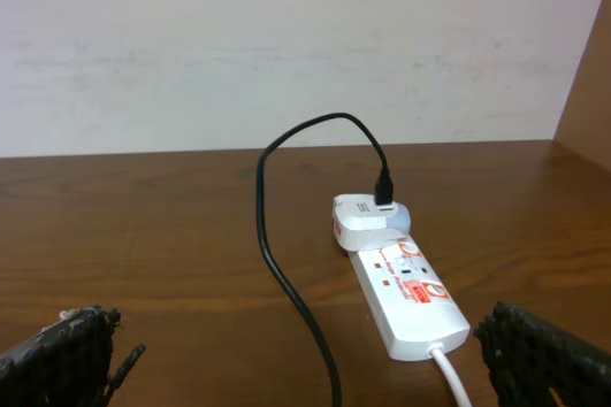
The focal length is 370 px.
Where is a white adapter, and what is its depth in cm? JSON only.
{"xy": [424, 327], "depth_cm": 27.7}
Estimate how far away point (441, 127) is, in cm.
64.6
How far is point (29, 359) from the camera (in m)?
0.069
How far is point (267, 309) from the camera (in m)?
0.320
